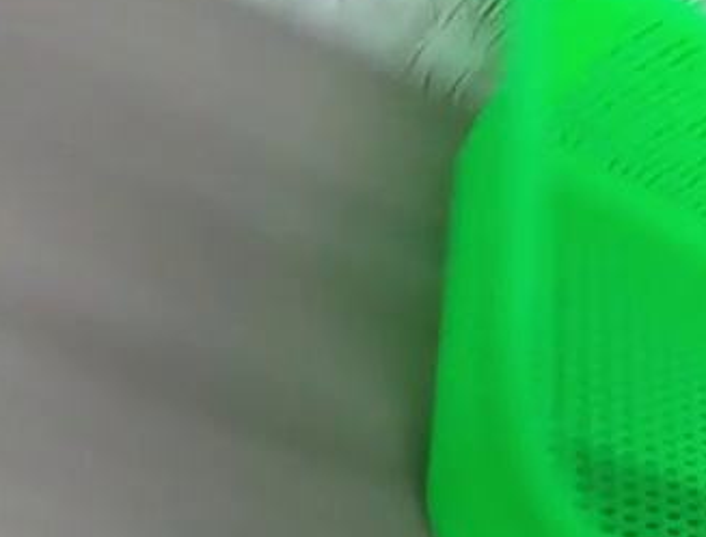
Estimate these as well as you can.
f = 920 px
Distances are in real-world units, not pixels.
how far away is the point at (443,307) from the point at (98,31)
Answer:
6.6 inches
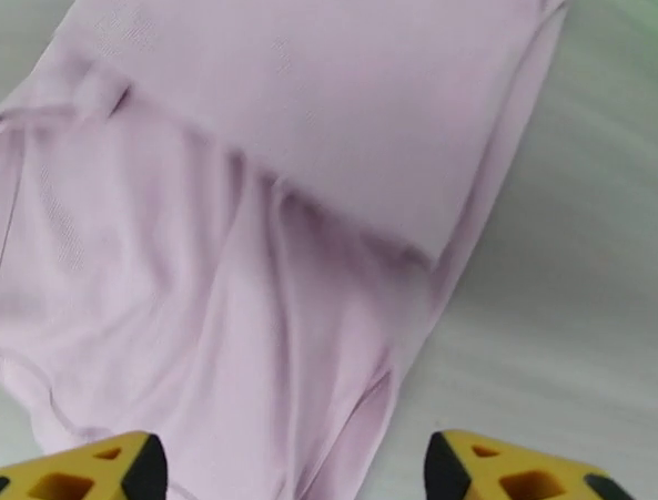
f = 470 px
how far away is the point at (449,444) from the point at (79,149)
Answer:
8.1 inches
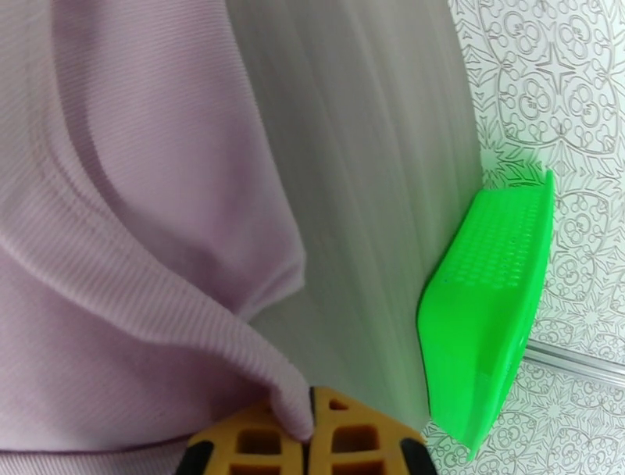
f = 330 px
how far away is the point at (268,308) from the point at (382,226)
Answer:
3.7 inches
